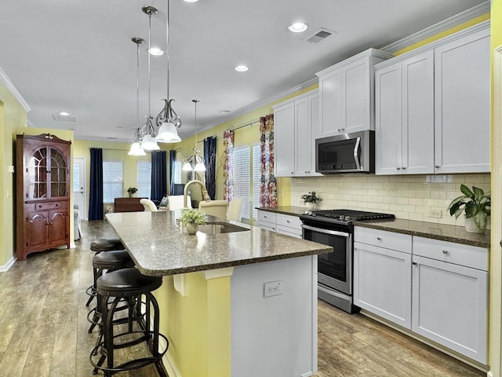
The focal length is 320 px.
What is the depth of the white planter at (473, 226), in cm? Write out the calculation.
Opposite edges: (464, 226), (485, 226)
True size ≈ 15.6 cm
Size in the image = 485 - 464 = 21 px
Distance = focal length × true size / size in the image = 320 × 15.6 / 21 = 237.7 cm
